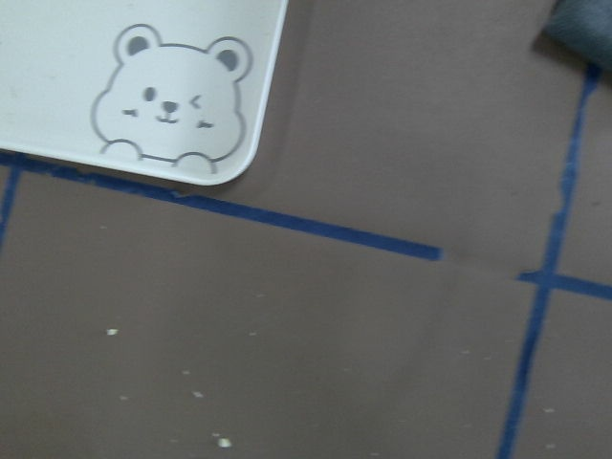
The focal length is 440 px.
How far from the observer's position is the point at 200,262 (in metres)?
0.320

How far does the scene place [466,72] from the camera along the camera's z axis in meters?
0.311

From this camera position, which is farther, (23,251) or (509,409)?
(23,251)

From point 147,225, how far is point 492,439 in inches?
11.17

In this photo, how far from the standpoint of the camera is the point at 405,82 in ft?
1.032

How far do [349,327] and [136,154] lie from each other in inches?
7.84

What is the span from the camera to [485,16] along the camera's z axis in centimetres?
31.2

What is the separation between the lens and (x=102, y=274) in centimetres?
32.6

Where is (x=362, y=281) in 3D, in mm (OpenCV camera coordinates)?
(39, 38, 310)

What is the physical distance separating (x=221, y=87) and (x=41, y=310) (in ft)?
0.697

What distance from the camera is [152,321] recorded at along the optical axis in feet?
1.054

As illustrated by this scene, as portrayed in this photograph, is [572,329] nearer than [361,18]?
Yes

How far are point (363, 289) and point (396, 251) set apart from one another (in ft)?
0.114

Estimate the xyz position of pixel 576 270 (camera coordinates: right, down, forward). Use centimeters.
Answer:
(18.2, 2.8, 29.8)

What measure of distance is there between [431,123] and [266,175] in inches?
4.83

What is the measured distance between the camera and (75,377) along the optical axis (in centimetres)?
32.4

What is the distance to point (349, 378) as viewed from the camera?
1.009ft

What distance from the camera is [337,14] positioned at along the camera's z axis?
1.051 ft

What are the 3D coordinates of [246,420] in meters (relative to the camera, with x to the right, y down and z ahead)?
(-0.043, 0.135, 0.311)

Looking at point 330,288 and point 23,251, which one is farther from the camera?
point 23,251

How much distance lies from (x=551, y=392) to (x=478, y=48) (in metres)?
0.242
